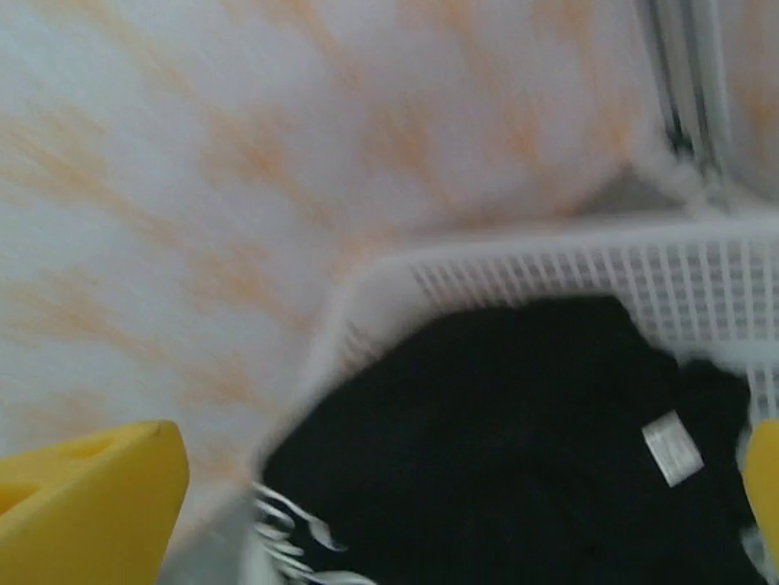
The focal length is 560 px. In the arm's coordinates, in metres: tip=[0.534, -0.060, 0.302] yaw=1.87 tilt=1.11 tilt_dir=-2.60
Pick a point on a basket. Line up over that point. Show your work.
Basket: pixel (572, 255)
Going straight down, the gripper lands at: (680, 560)
Gap right in the picture ≈ -0.023 m
Gap up in the picture ≈ 0.157 m
Picture right, in the arm's axes = (cos(yaw), sin(yaw)) = (cos(1.87), sin(1.87)) = (-0.295, 0.956)
Picture up, in the arm's axes = (-sin(yaw), cos(yaw)) = (-0.956, -0.295)
Move = gap right · picture right + gap up · picture up = -0.023 · (-0.295, 0.956) + 0.157 · (-0.956, -0.295) = (-0.143, -0.068) m
Goal = tip + move = (0.534, -0.060) + (-0.143, -0.068) = (0.391, -0.128) m
Length of the move = √((-0.143)² + (-0.068)²) = 0.158 m
Lined up before moving (within 0.02 m)? 0.158 ≥ 0.02, so no
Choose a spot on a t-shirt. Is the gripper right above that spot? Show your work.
T-shirt: pixel (529, 441)
Going straight down, the gripper lands at: (680, 560)
Gap right in the picture ≈ -0.060 m
Gap up in the picture ≈ 0.055 m
Picture right, in the arm's axes = (cos(yaw), sin(yaw)) = (cos(1.87), sin(1.87)) = (-0.295, 0.956)
Picture up, in the arm's axes = (-sin(yaw), cos(yaw)) = (-0.956, -0.295)
Move = gap right · picture right + gap up · picture up = -0.060 · (-0.295, 0.956) + 0.055 · (-0.956, -0.295) = (-0.035, -0.074) m
Goal = tip + move = (0.534, -0.060) + (-0.035, -0.074) = (0.499, -0.134) m
Length of the move = √((-0.035)² + (-0.074)²) = 0.082 m
Lined up (within 0.02 m)? 0.082 ≥ 0.02, so no
